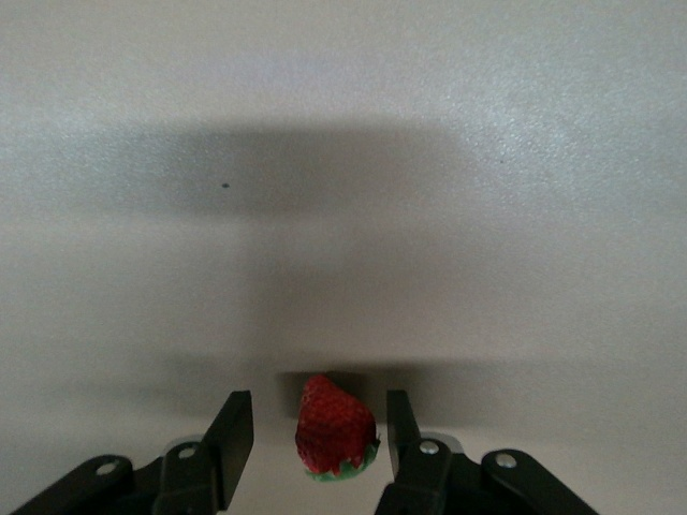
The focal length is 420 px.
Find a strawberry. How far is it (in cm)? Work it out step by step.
Position in the image: (335, 428)
Edges: (324, 375), (344, 478)
Apparent size = √((344 - 324)² + (478 - 375)²) = 105 px
True size ≈ 3.7 cm
Distance from the camera = focal length × true size / apparent size = 420 × 3.7 / 105 = 14.8 cm
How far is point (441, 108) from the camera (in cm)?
13.4
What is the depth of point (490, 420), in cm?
16.1
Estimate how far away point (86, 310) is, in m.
0.168
